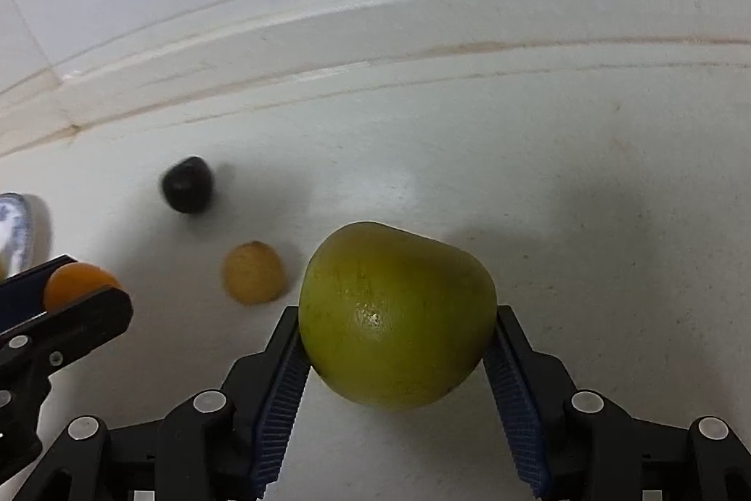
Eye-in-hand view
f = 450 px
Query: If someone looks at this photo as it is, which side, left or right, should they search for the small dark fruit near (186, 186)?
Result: Left
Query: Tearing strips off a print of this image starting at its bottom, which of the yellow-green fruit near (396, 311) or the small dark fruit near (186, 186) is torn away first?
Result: The yellow-green fruit
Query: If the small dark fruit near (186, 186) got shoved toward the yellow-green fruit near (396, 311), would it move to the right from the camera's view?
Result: Yes
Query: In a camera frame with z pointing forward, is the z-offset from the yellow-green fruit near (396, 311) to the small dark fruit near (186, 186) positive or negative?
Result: Positive
